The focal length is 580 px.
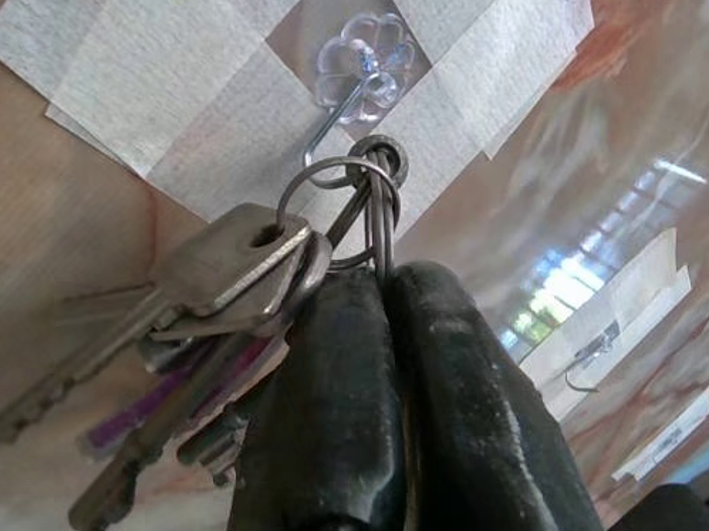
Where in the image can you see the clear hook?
[347, 105]

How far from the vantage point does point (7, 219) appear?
93 mm

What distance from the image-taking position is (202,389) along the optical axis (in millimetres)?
96

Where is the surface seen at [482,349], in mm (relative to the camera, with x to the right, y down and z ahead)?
(16, 10, 72)

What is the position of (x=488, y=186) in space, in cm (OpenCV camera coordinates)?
(3.6, -2.1, 15.5)

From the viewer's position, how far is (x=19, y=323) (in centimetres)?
10.4

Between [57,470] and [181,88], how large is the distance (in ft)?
0.31

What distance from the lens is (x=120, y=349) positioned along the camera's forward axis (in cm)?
9.8

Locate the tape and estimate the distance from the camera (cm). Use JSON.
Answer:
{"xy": [178, 47], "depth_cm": 9.1}

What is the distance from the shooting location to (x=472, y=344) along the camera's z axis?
0.238 ft

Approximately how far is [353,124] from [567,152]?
0.08 m

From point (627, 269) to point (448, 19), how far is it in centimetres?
15.5

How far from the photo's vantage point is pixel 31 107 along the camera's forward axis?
85 millimetres

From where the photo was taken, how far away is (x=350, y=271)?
10.4cm

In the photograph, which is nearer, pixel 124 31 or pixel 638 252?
pixel 124 31

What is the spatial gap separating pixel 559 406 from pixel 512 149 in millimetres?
177

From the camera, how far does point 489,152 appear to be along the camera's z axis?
147mm

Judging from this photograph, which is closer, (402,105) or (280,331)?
(280,331)

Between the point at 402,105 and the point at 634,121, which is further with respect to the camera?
the point at 634,121
